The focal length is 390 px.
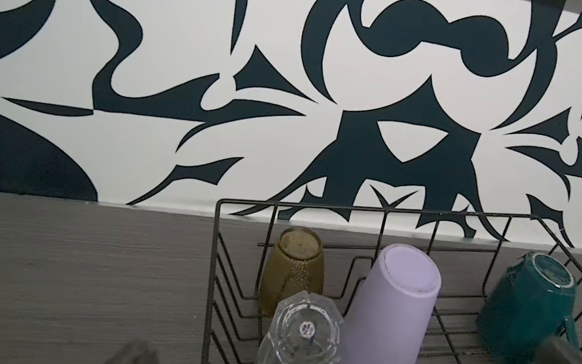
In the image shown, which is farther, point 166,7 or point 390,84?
point 390,84

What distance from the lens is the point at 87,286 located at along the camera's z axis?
49.2cm

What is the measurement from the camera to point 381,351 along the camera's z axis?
37.6 cm

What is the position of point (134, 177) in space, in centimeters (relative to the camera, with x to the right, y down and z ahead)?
(-22.5, -1.0, 61.5)

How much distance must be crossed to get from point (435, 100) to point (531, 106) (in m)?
0.163

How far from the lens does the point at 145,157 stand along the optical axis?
597 millimetres

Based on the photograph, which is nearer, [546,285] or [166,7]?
[546,285]

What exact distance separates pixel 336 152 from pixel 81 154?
36.2cm

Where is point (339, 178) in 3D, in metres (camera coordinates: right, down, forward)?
(0.082, -0.008, 0.632)

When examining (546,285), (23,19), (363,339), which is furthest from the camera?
(23,19)

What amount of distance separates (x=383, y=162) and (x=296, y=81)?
7.47 inches

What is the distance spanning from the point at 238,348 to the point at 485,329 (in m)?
0.295

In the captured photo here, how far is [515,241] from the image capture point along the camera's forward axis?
71.6cm

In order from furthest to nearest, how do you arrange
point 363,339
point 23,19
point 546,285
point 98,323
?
point 23,19
point 98,323
point 546,285
point 363,339

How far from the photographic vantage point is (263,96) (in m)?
0.555

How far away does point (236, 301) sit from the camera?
0.506 metres

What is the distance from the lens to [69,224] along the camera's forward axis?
559 mm

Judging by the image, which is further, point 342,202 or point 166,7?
point 342,202

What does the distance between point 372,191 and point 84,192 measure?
1.432 ft

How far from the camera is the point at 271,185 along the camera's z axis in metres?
0.633

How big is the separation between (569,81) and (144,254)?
0.658m

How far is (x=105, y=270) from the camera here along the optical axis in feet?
1.680

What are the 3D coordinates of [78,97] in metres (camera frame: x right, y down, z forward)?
(-0.272, -0.106, 0.546)
